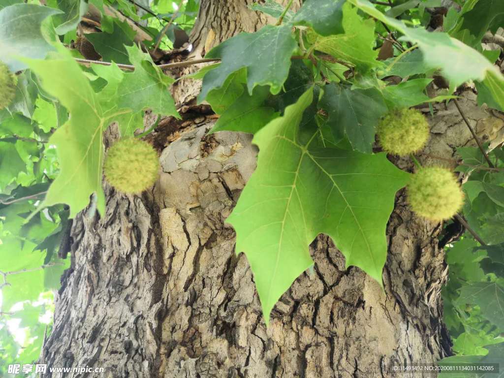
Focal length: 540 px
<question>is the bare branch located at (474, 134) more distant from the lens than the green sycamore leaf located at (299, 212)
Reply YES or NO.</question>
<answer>YES</answer>
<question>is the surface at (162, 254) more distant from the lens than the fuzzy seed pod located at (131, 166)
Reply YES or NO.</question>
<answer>YES</answer>
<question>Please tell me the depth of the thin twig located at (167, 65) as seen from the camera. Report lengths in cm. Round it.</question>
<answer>around 31 cm</answer>
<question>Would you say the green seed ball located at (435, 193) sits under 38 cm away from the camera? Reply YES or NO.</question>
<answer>YES</answer>
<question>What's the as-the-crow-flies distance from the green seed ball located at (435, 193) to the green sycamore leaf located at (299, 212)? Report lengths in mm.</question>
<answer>around 71 mm</answer>
